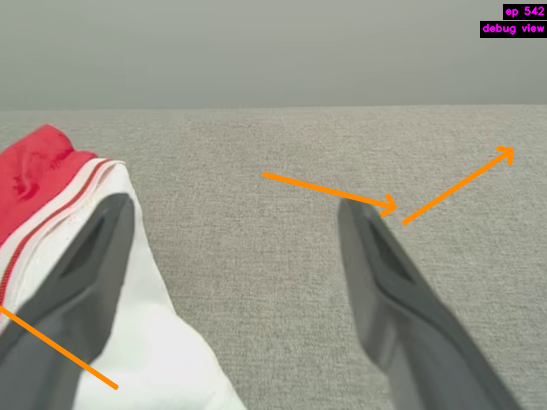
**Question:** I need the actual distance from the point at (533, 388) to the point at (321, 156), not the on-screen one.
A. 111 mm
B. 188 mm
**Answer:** B.

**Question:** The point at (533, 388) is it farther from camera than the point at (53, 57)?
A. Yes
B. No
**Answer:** B.

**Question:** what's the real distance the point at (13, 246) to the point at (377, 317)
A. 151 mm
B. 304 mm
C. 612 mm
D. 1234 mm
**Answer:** A.

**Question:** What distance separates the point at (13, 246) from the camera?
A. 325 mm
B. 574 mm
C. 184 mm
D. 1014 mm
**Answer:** C.

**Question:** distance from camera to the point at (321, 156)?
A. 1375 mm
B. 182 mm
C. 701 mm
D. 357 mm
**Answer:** D.

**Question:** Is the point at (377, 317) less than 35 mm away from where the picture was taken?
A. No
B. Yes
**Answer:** A.

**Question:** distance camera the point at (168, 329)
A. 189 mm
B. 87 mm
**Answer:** A.

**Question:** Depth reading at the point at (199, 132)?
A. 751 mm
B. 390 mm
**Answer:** B.

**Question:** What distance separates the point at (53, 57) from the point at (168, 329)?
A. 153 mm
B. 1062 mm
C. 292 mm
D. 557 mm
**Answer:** D.

